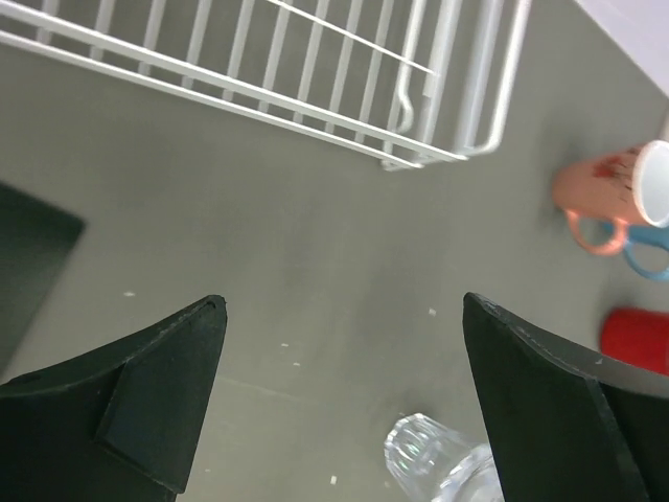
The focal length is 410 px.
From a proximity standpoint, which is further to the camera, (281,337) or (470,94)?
(470,94)

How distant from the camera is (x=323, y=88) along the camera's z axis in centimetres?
34.9

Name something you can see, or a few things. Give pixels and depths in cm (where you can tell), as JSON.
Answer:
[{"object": "tumbler", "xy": [439, 460], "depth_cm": 38.1}, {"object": "white wire dish rack", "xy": [314, 73]}]

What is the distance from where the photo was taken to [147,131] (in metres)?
0.30

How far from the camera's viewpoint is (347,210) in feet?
1.22

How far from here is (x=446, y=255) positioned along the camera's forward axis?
41.9 cm

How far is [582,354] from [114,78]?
1.079 feet

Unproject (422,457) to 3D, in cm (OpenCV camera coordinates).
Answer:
(8.2, 20.3, 40.1)

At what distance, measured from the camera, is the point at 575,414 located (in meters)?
0.07

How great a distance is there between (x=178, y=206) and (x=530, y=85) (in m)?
0.40

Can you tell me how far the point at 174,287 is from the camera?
1.031ft

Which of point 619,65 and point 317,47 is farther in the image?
point 619,65

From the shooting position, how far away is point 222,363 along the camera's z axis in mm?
332

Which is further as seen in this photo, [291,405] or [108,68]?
[291,405]

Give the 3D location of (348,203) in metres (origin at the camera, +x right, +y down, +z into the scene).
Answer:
(0.008, -0.044, 0.371)

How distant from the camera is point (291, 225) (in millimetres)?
350

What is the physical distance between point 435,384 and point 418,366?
0.101 ft

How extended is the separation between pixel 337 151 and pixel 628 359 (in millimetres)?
437
